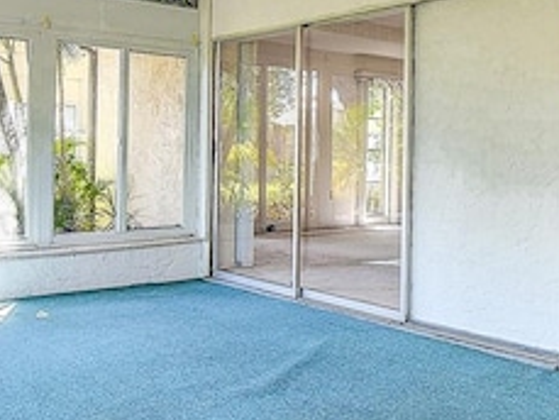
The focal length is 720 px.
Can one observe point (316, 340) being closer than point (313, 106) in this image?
Yes

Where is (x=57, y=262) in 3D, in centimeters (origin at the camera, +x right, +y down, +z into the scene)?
(-176, 42, 677)

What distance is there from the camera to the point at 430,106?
4.84 m

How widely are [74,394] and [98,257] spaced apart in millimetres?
3004

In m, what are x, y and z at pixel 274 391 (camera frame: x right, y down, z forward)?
(0.01, 0.92, 3.84)

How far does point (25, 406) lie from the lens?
12.7 feet

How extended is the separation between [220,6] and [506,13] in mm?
3469

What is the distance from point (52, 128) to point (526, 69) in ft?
13.9

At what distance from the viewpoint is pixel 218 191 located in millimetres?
7305

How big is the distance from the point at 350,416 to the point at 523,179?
180cm

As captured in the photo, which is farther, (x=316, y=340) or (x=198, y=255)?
(x=198, y=255)

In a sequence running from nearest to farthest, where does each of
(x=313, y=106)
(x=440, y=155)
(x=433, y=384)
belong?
(x=433, y=384), (x=440, y=155), (x=313, y=106)

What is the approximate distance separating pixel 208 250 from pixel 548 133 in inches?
161

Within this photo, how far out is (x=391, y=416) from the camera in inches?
133

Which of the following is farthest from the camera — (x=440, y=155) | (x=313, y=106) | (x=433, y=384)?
(x=313, y=106)

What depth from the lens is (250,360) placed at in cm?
445

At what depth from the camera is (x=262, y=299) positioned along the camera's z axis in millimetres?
6299

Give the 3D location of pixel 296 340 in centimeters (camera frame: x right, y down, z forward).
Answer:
(15, 84, 485)

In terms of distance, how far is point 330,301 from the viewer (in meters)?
5.88

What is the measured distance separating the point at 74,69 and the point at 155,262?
185 cm

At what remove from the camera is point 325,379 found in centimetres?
400

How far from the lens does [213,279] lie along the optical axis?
7.29m

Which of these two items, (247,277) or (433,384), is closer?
(433,384)
